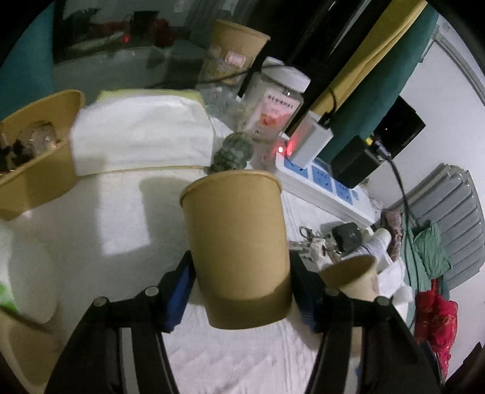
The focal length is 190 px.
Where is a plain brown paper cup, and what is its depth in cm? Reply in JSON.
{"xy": [233, 211], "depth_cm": 8.7}
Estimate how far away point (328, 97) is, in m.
0.48
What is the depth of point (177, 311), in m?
0.07
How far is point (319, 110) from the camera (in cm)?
53.8
